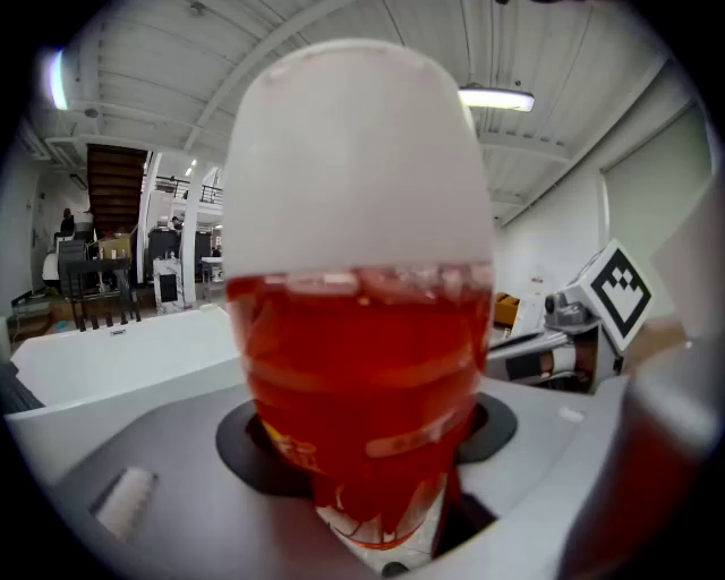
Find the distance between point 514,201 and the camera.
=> Approximately 2720 millimetres
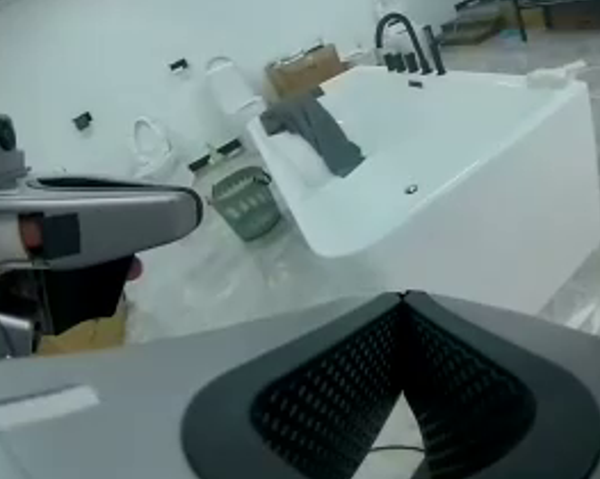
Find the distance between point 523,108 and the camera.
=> Approximately 704 millimetres
